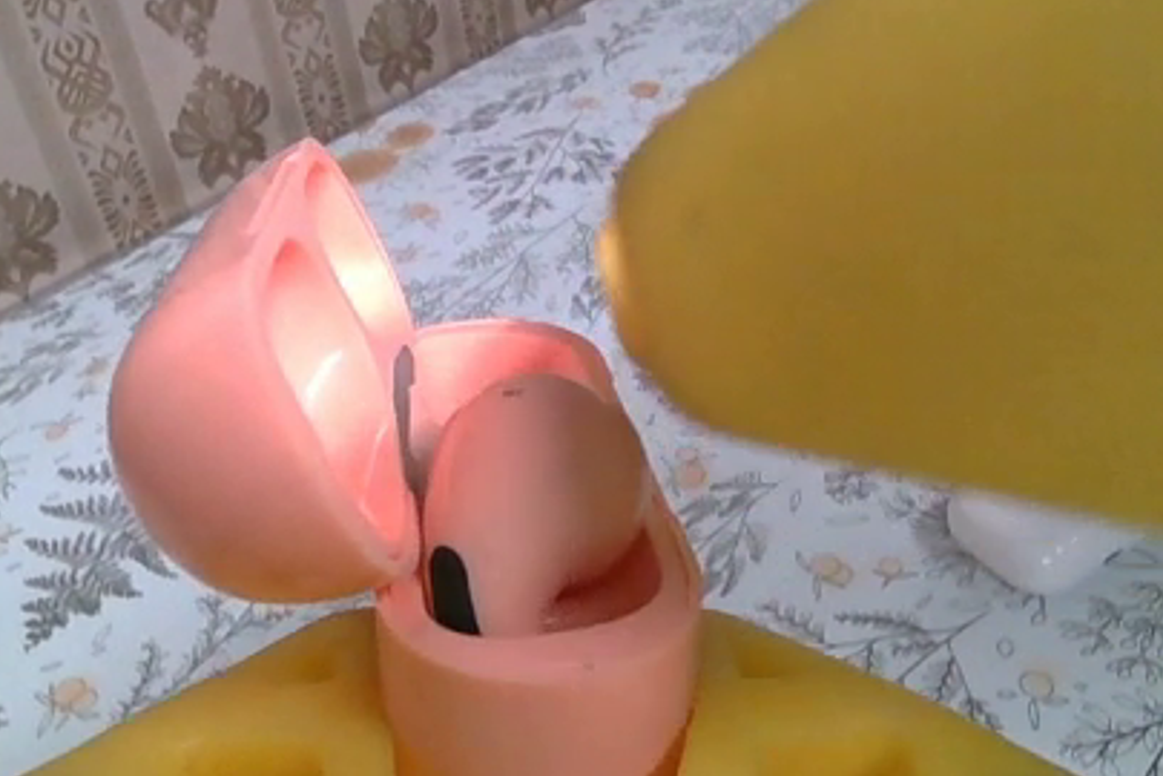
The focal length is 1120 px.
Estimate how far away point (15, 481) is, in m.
0.450
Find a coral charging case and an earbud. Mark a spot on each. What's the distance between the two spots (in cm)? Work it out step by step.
Coral charging case: at (257, 444), depth ≈ 5.9 cm
Earbud: at (538, 487), depth ≈ 7.1 cm
Difference across the image ≈ 1.6 cm
Depth difference = 7.1 − 5.9 = 1.2 cm
Distance = √(difference across the image² + depth difference²) = √(1.6² + 1.2²) = 2.0 cm
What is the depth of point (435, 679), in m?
0.064
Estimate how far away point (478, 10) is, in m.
0.776
